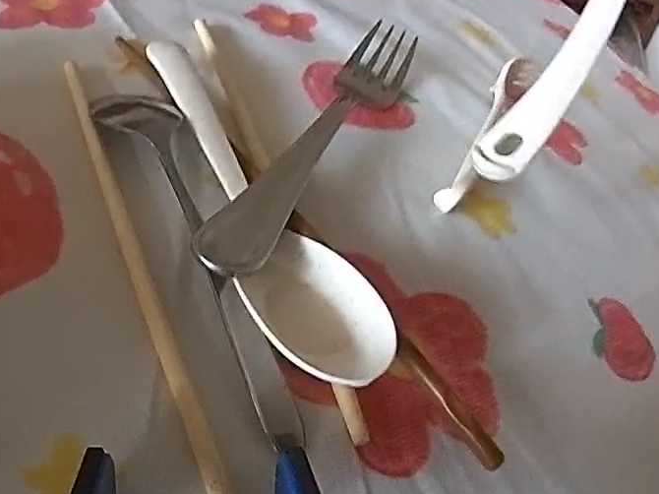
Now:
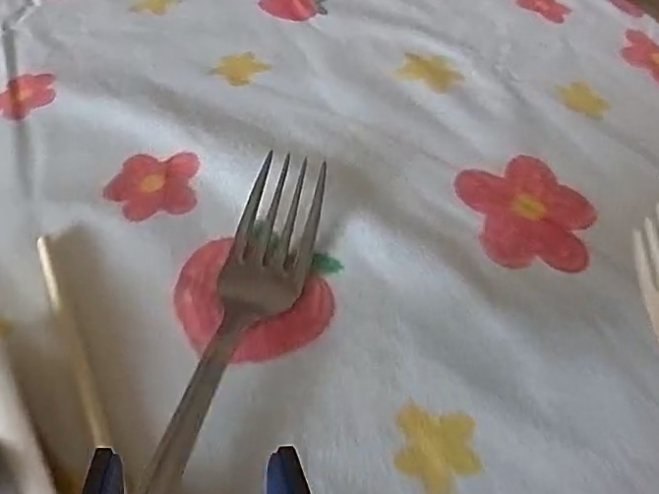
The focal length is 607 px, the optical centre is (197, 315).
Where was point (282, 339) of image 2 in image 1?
[380, 121]
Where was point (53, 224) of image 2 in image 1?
[205, 18]
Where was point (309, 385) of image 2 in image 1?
[400, 150]
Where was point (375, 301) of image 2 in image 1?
[442, 125]
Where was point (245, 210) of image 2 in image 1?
[351, 54]
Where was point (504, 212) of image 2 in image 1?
hidden
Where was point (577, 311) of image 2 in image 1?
[576, 182]
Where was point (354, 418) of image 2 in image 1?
[432, 176]
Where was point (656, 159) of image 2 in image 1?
[632, 137]
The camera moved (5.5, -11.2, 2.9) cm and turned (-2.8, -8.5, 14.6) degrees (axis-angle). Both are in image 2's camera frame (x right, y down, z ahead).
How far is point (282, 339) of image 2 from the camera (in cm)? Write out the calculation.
In image 1: (380, 121)
Lens distortion: too large to triangulate
Depth by eye ≈ 17.4 cm
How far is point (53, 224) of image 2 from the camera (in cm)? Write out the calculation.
In image 1: (205, 18)
Lens distortion: too large to triangulate
Depth by eye ≈ 21.0 cm
